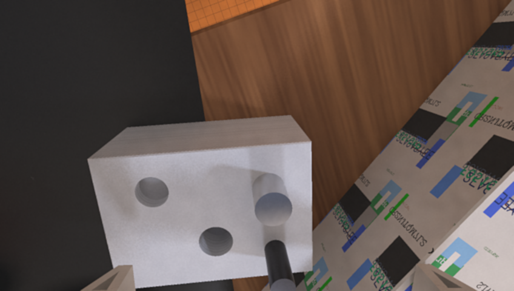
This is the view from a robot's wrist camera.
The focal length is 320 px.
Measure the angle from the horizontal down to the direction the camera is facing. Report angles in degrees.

About 72°

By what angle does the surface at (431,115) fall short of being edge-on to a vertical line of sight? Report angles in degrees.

About 0°

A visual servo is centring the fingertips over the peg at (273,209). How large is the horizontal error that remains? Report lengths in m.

About 0.03 m

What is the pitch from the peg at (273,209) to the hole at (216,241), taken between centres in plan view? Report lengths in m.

About 0.03 m

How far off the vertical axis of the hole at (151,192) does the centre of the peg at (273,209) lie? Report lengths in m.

About 0.05 m

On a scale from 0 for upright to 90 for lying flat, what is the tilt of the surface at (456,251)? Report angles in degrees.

About 90°

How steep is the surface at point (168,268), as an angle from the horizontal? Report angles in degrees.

About 0°

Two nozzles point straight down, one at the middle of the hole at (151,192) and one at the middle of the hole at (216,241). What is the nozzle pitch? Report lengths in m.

About 0.03 m

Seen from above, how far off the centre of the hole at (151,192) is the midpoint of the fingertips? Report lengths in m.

About 0.05 m

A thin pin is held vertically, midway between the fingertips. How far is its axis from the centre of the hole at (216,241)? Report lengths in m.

About 0.02 m

